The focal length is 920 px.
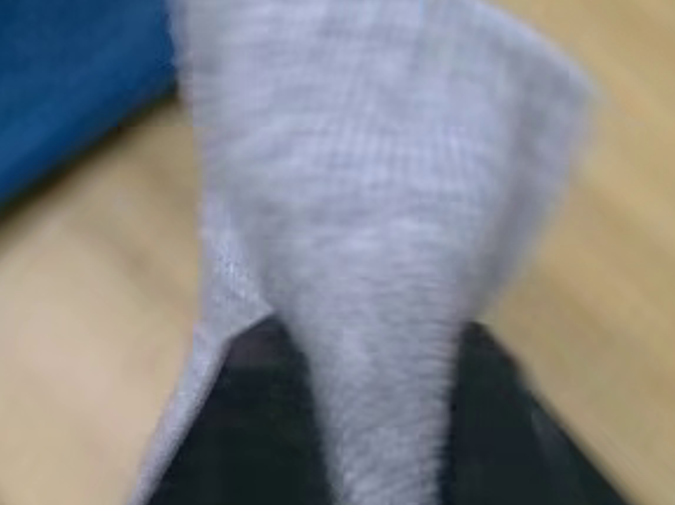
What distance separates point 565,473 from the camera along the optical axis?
66 millimetres

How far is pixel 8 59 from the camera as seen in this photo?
19.6 centimetres

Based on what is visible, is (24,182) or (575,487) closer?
(575,487)

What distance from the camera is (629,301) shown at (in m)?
0.193

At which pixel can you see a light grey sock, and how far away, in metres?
[375,120], 0.092 metres

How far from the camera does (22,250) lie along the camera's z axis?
7.36 inches

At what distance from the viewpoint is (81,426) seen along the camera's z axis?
17.5 centimetres

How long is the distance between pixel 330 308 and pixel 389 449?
1.4cm

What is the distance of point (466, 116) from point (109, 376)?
0.356 feet

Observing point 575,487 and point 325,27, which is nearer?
point 575,487

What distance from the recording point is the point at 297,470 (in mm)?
65

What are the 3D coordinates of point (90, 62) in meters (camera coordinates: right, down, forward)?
(-0.054, -0.042, 0.198)

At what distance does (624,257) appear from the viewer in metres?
0.196

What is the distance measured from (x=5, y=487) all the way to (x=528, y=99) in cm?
12.4

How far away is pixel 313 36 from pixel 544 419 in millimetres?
48

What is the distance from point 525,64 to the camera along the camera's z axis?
0.344ft

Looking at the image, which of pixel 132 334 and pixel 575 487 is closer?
pixel 575 487

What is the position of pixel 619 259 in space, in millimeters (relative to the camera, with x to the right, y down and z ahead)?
(58, 1, 196)
